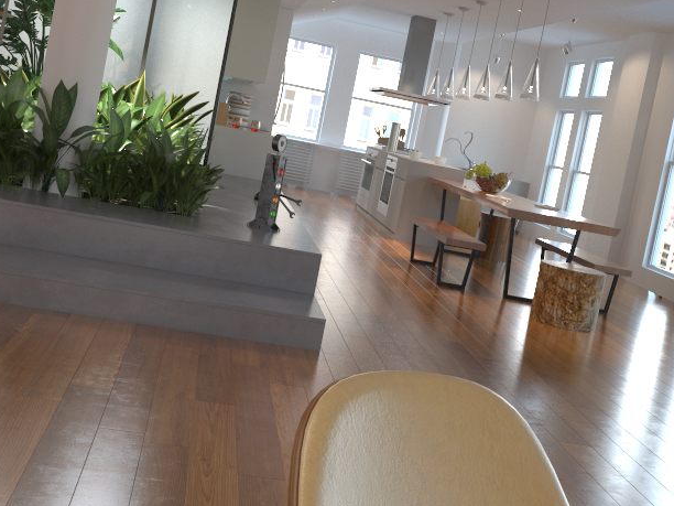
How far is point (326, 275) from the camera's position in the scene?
272 inches

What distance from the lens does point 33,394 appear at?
3345 mm

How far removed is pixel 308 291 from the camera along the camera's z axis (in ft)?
17.1

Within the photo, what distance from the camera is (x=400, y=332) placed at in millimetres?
5440

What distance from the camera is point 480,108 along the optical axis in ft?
46.5

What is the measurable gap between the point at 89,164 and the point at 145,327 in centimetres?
145

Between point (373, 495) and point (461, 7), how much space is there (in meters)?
9.44

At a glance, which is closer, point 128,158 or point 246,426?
point 246,426

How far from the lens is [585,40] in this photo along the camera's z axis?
12178mm

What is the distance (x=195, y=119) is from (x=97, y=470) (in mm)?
7404

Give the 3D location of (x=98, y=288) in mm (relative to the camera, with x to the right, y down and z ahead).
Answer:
(-1067, 154, 4502)

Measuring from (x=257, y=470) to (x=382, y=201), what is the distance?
26.2ft

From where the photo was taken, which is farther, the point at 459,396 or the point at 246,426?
the point at 246,426

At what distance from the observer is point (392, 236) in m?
10.1

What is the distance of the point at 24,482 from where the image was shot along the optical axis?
265 cm

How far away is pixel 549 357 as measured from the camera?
18.1ft

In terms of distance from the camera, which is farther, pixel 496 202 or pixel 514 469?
pixel 496 202

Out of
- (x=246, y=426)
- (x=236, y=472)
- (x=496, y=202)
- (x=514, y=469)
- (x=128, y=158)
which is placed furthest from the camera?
(x=496, y=202)

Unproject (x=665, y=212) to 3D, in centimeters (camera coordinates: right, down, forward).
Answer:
(339, -42, 987)

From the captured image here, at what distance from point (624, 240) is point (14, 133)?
23.3 ft

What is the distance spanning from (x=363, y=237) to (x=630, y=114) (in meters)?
3.46

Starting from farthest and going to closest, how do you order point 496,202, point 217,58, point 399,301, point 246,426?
point 217,58 → point 496,202 → point 399,301 → point 246,426

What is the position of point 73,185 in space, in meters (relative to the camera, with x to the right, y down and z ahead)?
(-1.49, -0.39, 5.67)
